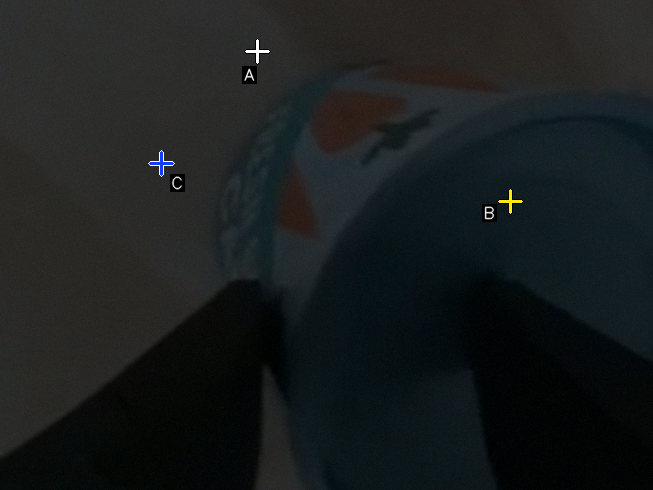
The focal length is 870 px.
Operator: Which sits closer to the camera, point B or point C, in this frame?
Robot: point B
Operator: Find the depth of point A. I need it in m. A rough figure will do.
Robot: 0.12
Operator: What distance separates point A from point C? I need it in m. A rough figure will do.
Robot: 0.02
